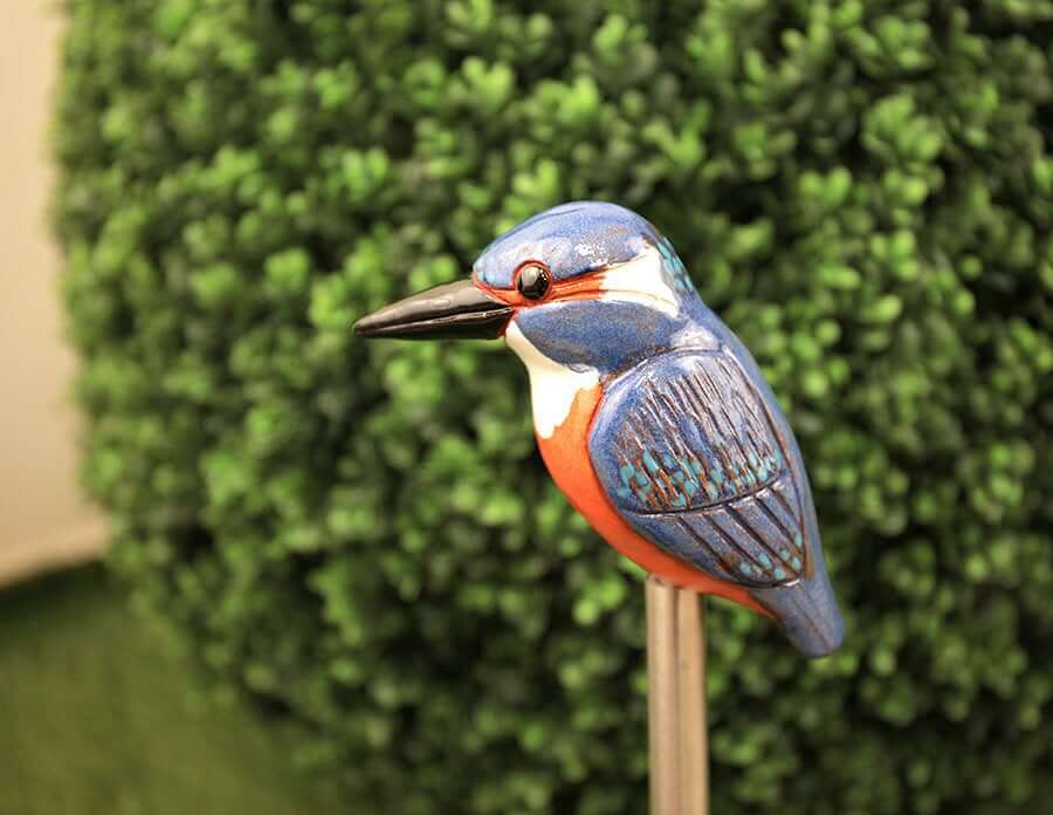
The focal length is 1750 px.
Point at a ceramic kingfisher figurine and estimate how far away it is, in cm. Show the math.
Position in the image: (646, 409)
Edge pixels: (499, 240), (842, 637)
Span in the image = sqrt((842 - 499)**2 + (637 - 240)**2) = 525 px
Real span ~ 16.0 cm
Depth = focal length * real span / span in the image = 1750 * 16.0 / 525 = 53.3 cm
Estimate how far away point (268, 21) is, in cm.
70.9
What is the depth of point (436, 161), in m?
0.671
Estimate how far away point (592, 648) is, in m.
0.720
